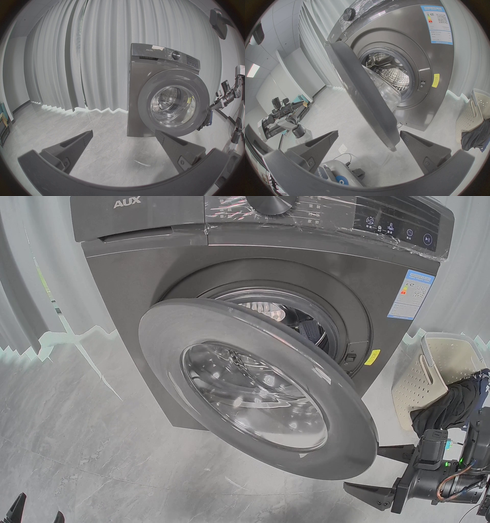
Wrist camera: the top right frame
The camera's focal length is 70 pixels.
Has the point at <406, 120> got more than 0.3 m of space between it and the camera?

Yes.

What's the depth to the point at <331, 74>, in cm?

151.5 cm.

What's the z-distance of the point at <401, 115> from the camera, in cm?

44.2 cm.

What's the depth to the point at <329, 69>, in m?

1.373 m.

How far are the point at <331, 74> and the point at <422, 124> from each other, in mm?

1898 mm.

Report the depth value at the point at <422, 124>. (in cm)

35.3 cm.

